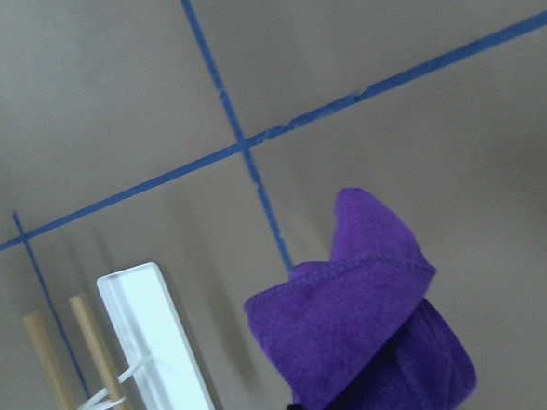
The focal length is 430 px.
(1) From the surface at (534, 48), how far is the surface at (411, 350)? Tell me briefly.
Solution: Somewhere around 10.9 inches.
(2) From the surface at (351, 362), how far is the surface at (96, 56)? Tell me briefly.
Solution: Somewhere around 19.0 inches.
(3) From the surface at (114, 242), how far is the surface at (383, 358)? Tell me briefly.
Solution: Somewhere around 18.4 inches.
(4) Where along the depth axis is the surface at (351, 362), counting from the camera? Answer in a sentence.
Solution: It's roughly 6.4 inches from the lens.
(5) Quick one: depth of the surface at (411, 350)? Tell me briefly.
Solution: 6.6 inches from the camera.
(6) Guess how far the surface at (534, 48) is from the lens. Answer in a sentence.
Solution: Its depth is about 12.8 inches.
